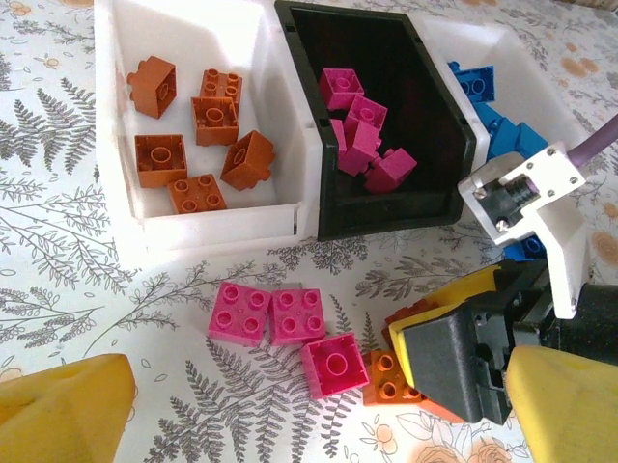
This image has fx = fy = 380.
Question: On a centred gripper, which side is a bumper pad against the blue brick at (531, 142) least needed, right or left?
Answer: left

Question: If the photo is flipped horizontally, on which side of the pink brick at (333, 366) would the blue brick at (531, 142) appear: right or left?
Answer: left

